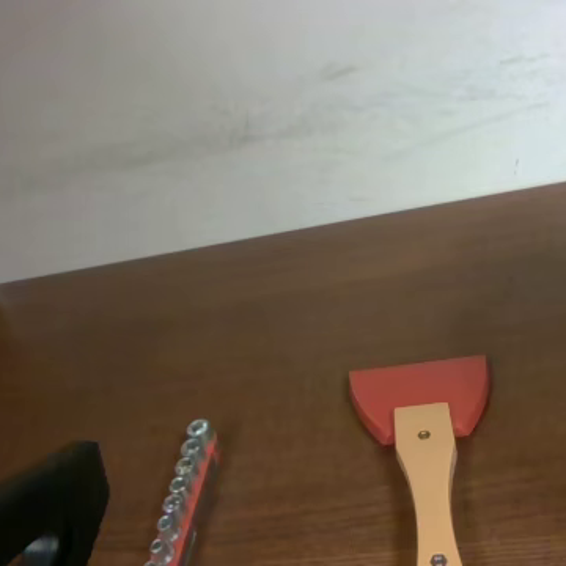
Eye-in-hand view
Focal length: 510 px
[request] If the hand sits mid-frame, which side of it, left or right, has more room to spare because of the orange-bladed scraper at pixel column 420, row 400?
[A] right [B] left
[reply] B
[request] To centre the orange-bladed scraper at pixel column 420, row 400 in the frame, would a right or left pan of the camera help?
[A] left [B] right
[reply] B
